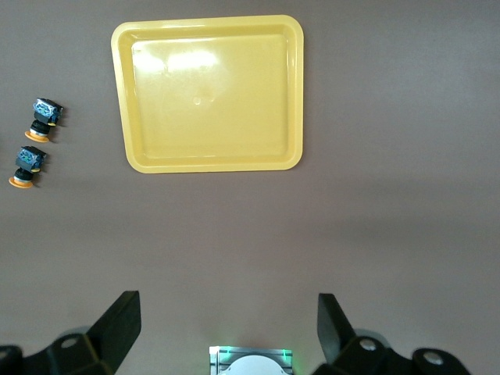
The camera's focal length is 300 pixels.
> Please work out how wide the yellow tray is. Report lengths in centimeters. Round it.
34 cm
